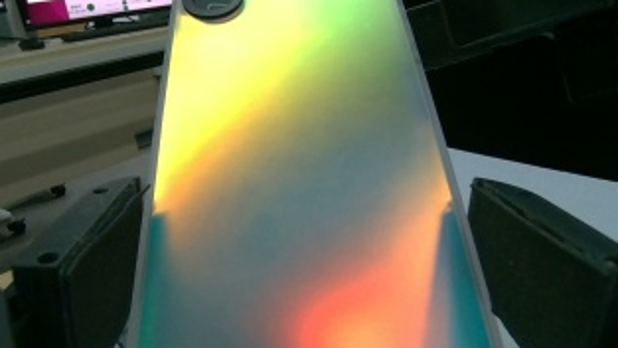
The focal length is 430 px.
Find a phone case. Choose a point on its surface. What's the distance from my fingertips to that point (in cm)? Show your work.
Where the fingertips would meet: pixel (298, 202), depth ≈ 11.2 cm
Phone case: pixel (312, 311), depth ≈ 7.8 cm
Ahead = object depth − fingertip depth = 7.8 − 11.2 = -3.4 cm
Right of the fingertips ≈ -0.1 cm
Down from the fingertips ≈ 1.8 cm
Total distance = √(ahead² + right² + down²) = √((-3.4)² + (-0.1)² + 1.8²) = 3.8 cm
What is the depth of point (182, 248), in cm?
8.4
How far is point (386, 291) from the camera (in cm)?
7.9
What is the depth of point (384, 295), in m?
0.079
